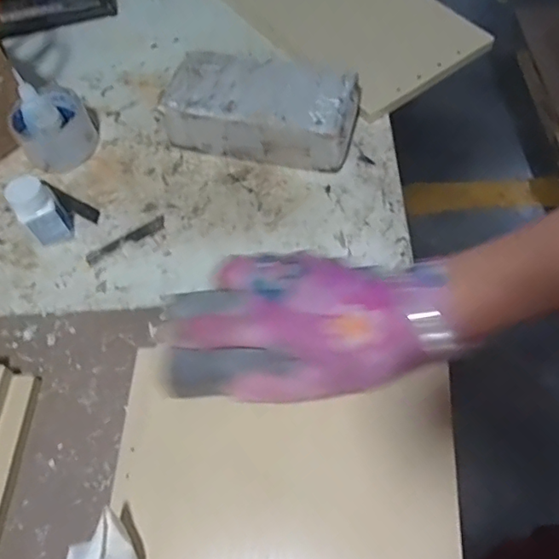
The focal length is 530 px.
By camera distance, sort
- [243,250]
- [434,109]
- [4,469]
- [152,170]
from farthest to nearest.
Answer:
[434,109] → [152,170] → [243,250] → [4,469]

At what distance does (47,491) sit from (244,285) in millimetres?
255

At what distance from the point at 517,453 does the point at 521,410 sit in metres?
0.12

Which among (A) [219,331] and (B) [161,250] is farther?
(B) [161,250]

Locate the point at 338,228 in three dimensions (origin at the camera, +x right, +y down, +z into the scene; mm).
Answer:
(61, -52, 552)

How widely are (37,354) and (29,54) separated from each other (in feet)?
1.60

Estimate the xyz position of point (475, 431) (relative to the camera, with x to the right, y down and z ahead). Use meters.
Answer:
(0.529, 0.412, 1.445)

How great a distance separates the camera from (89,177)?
622 mm

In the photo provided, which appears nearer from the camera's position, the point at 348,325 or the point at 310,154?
the point at 348,325

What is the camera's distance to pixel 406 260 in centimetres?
52.9

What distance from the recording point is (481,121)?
1896 millimetres

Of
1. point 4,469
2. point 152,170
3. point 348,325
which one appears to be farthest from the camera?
point 152,170

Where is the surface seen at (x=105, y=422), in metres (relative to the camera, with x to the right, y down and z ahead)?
(-0.149, 0.122, 0.457)

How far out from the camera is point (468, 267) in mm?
302

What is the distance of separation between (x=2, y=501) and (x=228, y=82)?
45.3cm

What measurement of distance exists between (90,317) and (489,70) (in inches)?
69.71

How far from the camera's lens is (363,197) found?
1.870 ft

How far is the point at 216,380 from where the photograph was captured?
0.33m

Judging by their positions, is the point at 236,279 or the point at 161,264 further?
the point at 161,264

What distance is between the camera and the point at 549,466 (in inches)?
53.28

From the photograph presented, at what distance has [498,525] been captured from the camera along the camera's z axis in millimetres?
1397

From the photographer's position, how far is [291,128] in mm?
552

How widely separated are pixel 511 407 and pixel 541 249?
1236 mm
